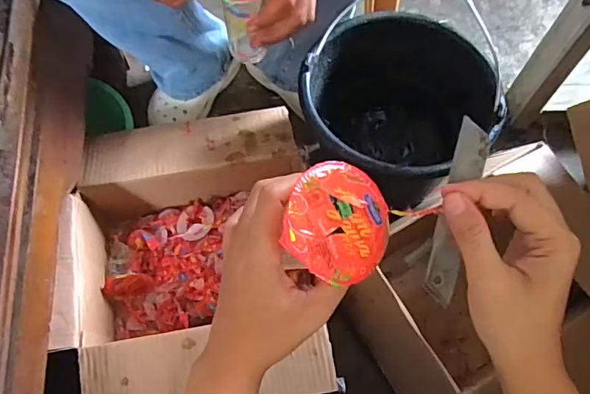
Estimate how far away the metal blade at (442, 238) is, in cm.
27.4
